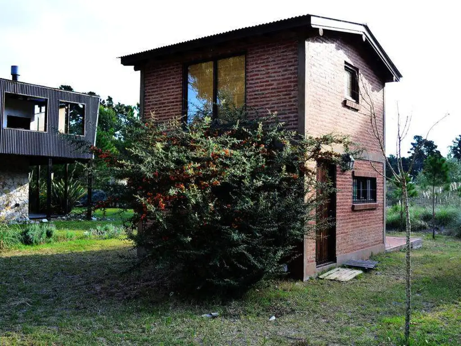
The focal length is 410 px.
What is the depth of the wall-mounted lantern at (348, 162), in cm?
851.6
